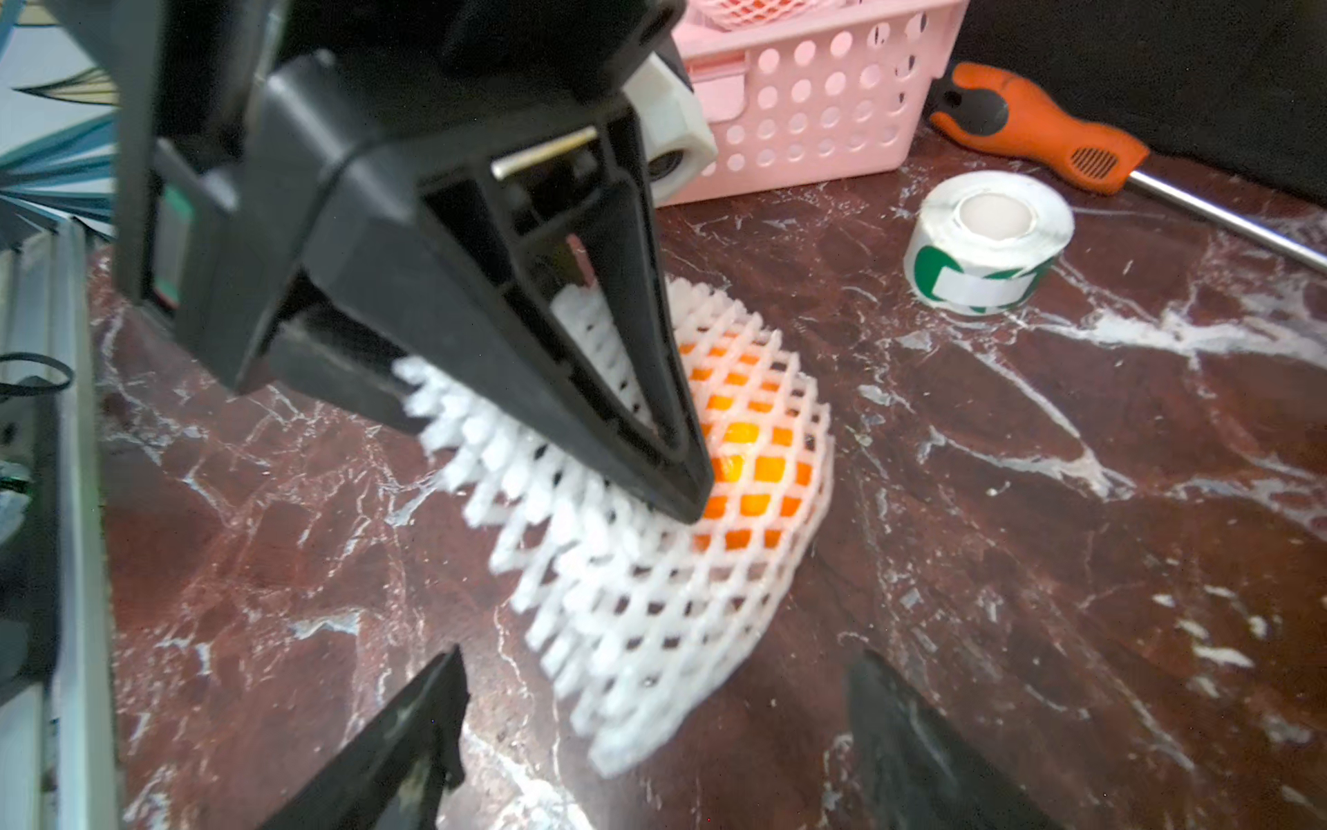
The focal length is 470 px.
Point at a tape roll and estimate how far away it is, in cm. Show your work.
Location: (992, 232)
Opposite edges: (965, 314), (1012, 173)
Size in the image = √((1012 - 965)² + (314 - 173)²) = 149 px
True size ≈ 6.0 cm
Distance from the camera = focal length · true size / size in the image = 470 · 6.0 / 149 = 18.9 cm
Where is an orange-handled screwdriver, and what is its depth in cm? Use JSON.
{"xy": [992, 111], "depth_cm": 22.7}
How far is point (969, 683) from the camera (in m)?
0.143
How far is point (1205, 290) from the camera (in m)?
0.189
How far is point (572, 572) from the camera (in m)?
0.083
